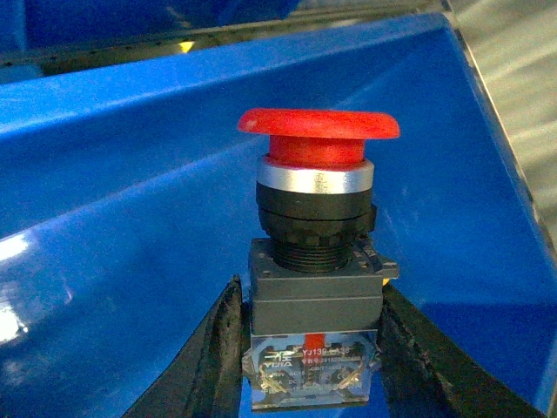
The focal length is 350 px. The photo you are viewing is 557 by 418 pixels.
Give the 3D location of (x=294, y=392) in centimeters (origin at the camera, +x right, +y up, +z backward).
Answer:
(0.4, -4.8, -9.3)

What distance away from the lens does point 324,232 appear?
80 mm

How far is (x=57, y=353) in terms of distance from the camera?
9.58 inches

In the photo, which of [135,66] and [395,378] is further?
[135,66]

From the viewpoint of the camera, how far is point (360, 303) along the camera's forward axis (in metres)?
0.09

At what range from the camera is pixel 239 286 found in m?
0.09

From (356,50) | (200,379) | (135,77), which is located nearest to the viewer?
(200,379)

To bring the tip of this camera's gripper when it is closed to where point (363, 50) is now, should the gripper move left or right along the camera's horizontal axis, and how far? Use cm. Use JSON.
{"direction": "right", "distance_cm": 5.4}

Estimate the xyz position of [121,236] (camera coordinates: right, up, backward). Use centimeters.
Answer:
(-12.6, -1.8, -27.7)

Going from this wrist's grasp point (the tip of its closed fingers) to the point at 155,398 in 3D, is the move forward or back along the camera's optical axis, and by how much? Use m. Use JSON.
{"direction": "back", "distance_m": 0.038}

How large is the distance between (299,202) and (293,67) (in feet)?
0.49

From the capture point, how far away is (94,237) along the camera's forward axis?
26.6cm

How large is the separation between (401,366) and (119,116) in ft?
0.45

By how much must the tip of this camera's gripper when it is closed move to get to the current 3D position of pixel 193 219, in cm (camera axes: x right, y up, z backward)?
(-8.5, 1.7, -21.4)

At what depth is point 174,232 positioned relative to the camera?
0.30 metres

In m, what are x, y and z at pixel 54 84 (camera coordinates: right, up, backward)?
(-0.080, 0.046, -0.122)

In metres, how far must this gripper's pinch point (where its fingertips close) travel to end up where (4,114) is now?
0.11

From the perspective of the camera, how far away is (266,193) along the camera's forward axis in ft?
0.27

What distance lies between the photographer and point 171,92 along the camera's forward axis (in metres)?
0.15

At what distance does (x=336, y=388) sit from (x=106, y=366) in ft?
0.76

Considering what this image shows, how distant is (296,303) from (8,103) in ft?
0.37

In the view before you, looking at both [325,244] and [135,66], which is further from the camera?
[135,66]

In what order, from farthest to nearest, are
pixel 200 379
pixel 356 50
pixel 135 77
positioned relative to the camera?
1. pixel 356 50
2. pixel 135 77
3. pixel 200 379

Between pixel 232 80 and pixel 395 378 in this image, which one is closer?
pixel 395 378

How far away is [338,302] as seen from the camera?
0.09 meters

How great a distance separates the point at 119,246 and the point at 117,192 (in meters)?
0.04

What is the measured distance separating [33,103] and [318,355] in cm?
12.3
